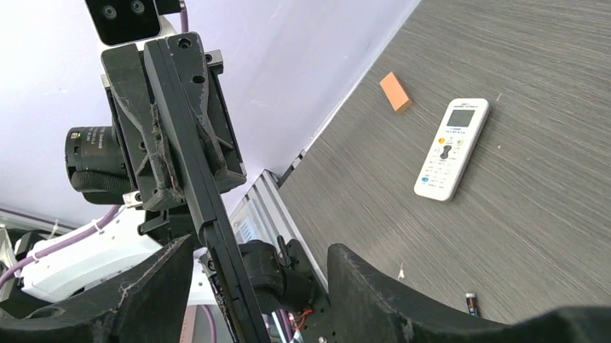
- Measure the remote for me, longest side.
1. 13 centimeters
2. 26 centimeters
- 1.
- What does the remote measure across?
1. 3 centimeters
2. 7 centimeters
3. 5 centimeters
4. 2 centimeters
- 3.
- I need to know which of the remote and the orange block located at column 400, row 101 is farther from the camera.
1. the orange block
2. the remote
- 1.
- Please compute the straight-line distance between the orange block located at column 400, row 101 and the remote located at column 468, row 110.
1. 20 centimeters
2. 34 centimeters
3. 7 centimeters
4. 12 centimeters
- 4.
